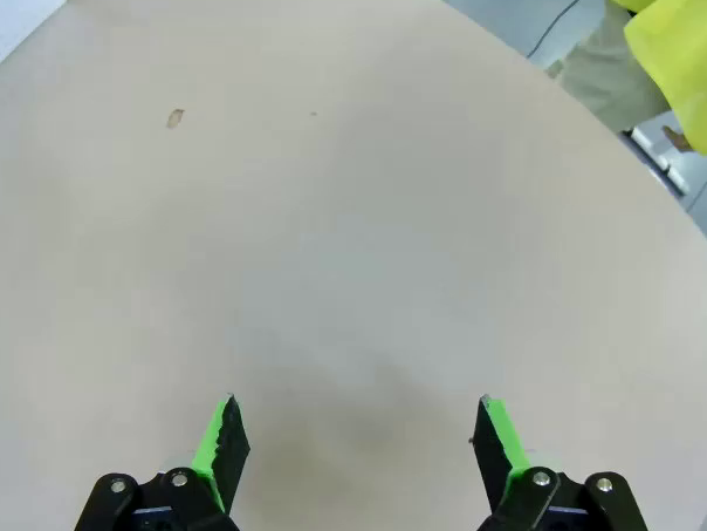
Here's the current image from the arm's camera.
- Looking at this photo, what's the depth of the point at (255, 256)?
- 25.6 centimetres from the camera.
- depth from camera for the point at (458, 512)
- 23.8 centimetres or so.
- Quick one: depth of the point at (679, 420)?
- Around 27.5 centimetres.
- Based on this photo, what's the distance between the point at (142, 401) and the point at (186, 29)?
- Straight line: 27.7 centimetres.
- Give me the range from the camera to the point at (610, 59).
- Roughly 55.6 centimetres.
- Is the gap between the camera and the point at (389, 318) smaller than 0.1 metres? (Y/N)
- N
